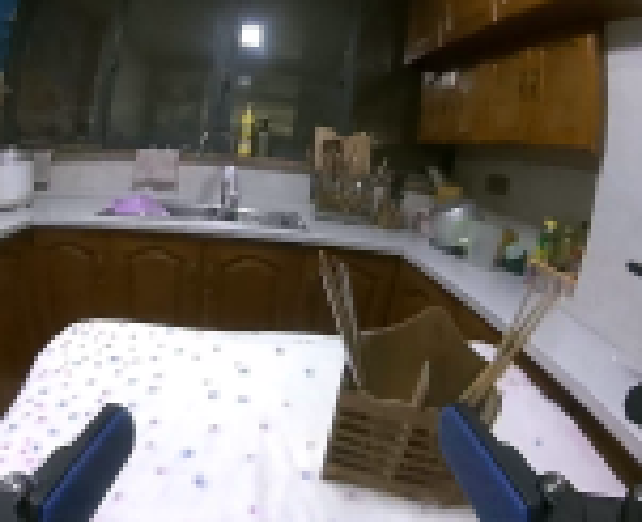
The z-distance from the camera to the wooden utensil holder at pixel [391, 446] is 0.308 metres.
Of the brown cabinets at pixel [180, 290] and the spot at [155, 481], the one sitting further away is the brown cabinets at pixel [180, 290].
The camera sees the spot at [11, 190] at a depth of 1.165 metres.
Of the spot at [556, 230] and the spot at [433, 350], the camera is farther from the spot at [556, 230].
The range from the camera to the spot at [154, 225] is 1.195 metres.
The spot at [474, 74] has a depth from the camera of 1.346 metres.
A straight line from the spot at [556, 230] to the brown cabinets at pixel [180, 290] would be 1.396 metres long.
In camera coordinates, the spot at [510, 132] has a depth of 1.140 metres.
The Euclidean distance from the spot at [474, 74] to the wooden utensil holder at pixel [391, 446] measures 1.539 metres.
